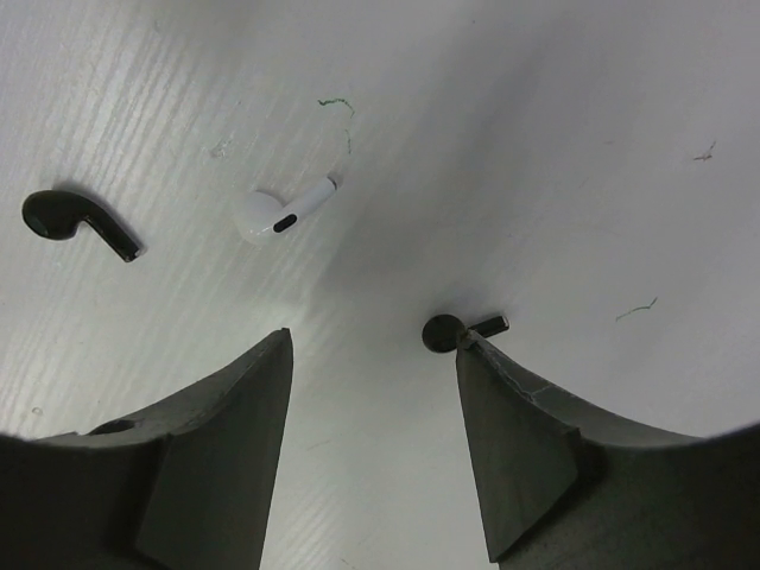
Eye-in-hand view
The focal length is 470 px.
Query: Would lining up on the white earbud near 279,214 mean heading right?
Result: No.
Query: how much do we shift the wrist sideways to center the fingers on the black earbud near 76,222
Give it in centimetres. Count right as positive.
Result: -9.0
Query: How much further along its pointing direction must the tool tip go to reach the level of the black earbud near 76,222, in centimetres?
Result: 2.2
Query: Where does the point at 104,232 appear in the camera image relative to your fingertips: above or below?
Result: Above.
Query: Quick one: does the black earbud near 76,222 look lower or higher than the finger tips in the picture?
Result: Higher.
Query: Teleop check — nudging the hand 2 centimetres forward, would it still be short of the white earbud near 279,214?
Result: Yes.
